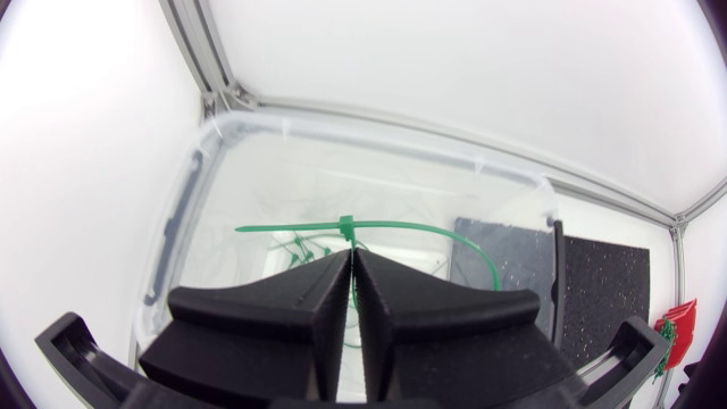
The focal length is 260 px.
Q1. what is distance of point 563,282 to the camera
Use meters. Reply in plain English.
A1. The estimated depth of point 563,282 from the camera is 0.122 metres.

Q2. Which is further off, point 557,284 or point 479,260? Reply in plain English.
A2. Looking at point 557,284 and point 479,260, the one further back is point 479,260.

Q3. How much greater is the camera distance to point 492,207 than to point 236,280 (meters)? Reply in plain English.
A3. The front-to-back separation from point 236,280 back to point 492,207 is 0.052 metres.

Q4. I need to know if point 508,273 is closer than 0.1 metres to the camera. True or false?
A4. false

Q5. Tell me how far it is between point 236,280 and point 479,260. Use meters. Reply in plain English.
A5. The distance separating point 236,280 and point 479,260 is roughly 0.311 metres.

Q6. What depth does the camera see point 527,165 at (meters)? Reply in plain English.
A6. The z-distance from the camera to point 527,165 is 0.335 metres.

